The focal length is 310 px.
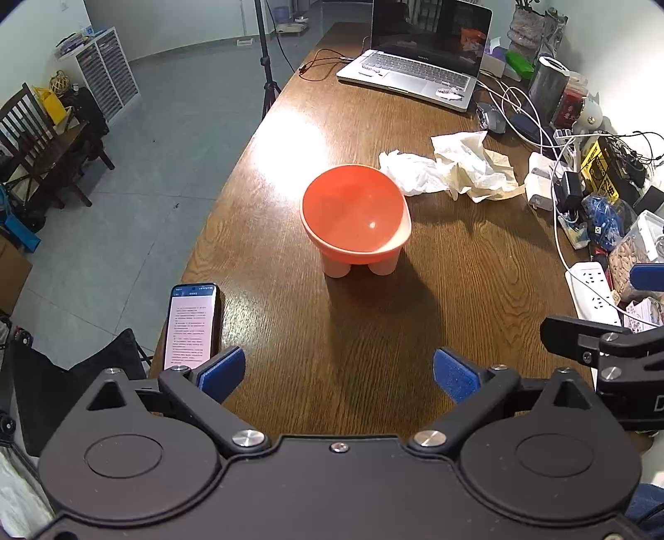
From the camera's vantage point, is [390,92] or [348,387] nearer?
[348,387]

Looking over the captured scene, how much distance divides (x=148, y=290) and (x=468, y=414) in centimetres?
147.7

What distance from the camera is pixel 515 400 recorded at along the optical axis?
0.079 m

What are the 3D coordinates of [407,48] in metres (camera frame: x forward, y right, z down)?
(0.658, 0.188, -0.607)

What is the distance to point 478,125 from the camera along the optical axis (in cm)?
54.0

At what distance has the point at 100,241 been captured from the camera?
1.375 m

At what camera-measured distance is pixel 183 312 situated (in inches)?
13.48

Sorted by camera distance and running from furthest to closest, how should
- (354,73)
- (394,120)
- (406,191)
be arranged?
1. (354,73)
2. (394,120)
3. (406,191)

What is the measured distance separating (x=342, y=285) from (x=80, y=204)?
2.185 meters

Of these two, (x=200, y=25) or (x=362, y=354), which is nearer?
(x=362, y=354)

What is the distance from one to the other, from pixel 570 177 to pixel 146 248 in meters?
1.660

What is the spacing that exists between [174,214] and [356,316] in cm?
143.7

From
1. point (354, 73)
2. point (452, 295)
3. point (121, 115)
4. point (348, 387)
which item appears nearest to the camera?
point (348, 387)

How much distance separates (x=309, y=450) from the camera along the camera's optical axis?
0.189 ft

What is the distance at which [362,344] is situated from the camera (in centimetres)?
33.7

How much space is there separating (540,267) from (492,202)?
12.8 centimetres

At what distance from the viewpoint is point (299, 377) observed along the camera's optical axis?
1.050 feet

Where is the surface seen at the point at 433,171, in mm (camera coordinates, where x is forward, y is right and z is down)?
(417, 138, -147)

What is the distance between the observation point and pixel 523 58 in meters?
0.668

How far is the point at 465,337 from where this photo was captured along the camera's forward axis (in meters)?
0.337

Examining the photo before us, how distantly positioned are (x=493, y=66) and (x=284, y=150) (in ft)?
2.174

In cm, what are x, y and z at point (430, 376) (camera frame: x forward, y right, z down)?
(31.7, 10.2, 11.4)

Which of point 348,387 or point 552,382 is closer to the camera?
point 552,382
